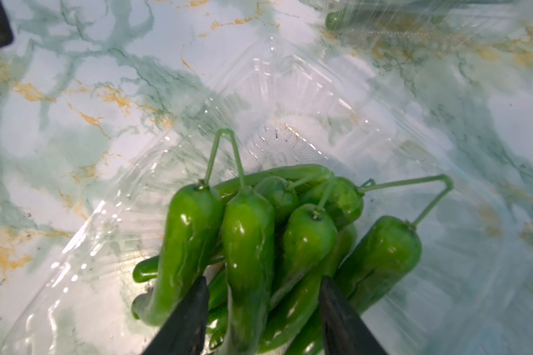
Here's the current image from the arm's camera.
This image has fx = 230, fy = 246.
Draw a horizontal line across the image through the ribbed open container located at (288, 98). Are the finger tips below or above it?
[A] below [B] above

[A]

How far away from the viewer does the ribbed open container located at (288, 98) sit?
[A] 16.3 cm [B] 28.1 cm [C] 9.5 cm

[A]

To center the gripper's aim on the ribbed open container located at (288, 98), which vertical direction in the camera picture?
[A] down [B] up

[B]

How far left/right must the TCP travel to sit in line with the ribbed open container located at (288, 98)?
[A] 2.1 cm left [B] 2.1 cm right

[B]

